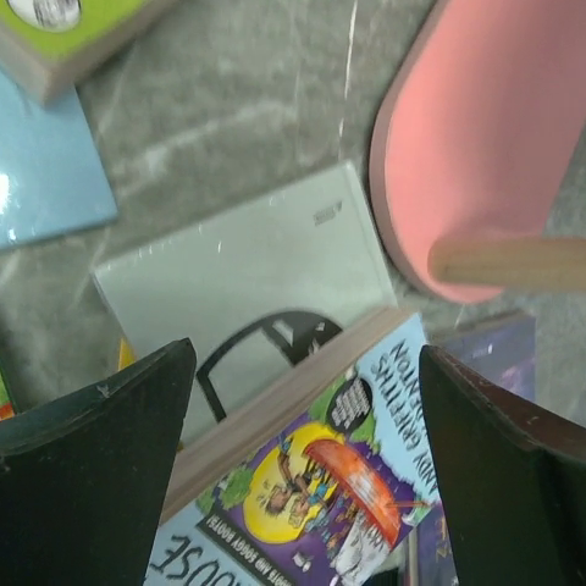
> To center the gripper on the purple book at (497, 347), go left or right?
right
> The lime-green book at (49, 43), left of the hand or right of it?
left
> How far must the jaws travel forward to reach the level of the purple book at (497, 347) in millimeters?
134
> Given the gripper's current pointing direction, how far ahead of the fingertips is the lime-green book at (49, 43) in millimeters?
91
